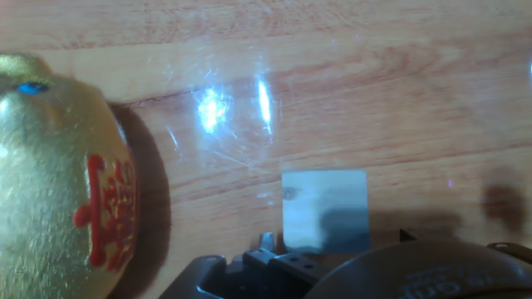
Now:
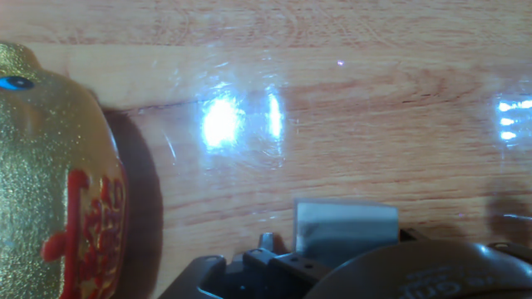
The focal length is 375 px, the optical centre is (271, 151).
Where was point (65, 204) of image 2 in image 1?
[87, 183]
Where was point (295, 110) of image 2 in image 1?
[277, 92]
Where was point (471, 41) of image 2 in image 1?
[430, 18]
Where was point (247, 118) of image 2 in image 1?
[235, 103]
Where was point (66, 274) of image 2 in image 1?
[93, 238]
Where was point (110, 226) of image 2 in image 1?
[125, 199]
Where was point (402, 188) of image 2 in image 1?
[376, 153]
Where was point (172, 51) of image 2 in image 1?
[164, 48]
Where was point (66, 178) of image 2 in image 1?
[86, 161]
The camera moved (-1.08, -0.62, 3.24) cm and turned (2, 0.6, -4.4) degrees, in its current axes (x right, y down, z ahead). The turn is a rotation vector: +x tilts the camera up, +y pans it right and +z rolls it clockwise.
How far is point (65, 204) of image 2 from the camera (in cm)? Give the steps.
Match in image 1: (87, 183)
Lens distortion: small
Corrected for the turn = (87, 183) rotated by (-2, -0.6, 4.4) degrees = (79, 182)
Parallax in y = 182 - 204 = -22 px
Pixels from centre = 182 - 151 = 31 px
Depth = (focal length × move down - pixels from centre × move ahead) / parallax = (375 × (-0.62) - 31 × 3.24) / (-22) = (-232.5 - 100.44) / (-22) = -332.94 / (-22) = 15.1 cm
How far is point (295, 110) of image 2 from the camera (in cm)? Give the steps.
Match in image 1: (277, 92)
Lens distortion: small
Corrected for the turn = (277, 92) rotated by (-2, -0.6, 4.4) degrees = (277, 106)
Parallax in x = 277 - 295 = -18 px
Pixels from centre = 277 - 271 = 6 px
Depth = (focal length × move right - pixels from centre × move ahead) / parallax = (375 × (-1.08) - 6 × 3.24) / (-18) = (-405 - 19.44) / (-18) = -424.44 / (-18) = 23.6 cm
